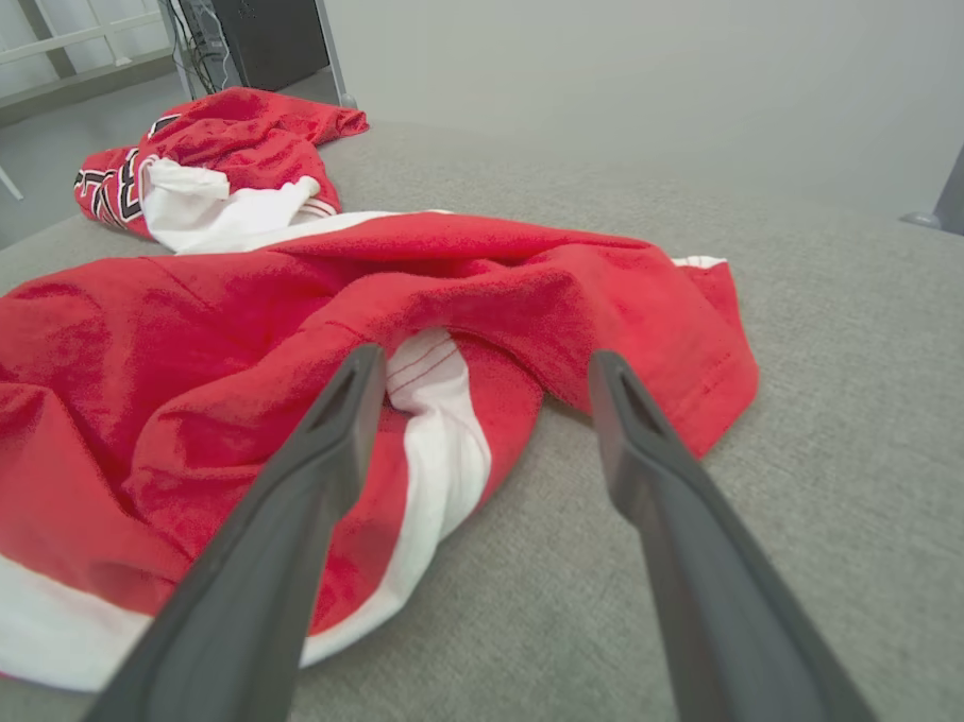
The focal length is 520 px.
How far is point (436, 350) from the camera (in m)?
0.164
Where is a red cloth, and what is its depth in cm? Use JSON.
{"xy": [247, 134], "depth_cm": 37.4}
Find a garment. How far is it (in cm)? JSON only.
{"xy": [219, 176], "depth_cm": 30.5}
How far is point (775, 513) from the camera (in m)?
0.150
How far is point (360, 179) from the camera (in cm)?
37.7
